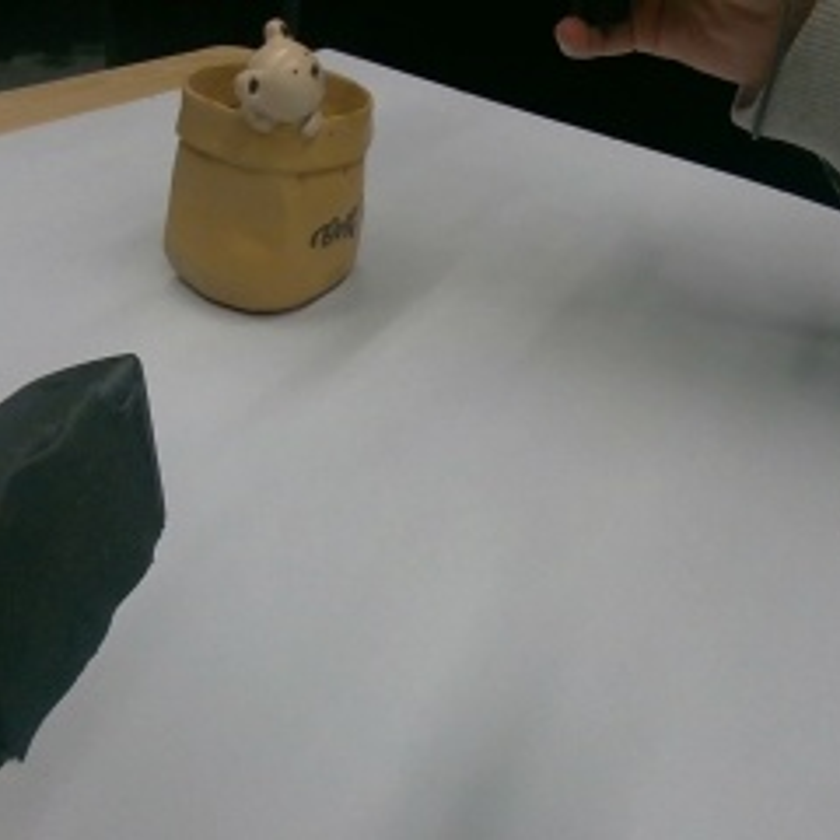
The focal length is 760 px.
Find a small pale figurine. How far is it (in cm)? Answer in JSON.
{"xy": [285, 82], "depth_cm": 25.0}
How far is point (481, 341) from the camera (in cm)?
32.6
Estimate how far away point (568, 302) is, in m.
0.37
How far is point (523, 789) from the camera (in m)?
0.18
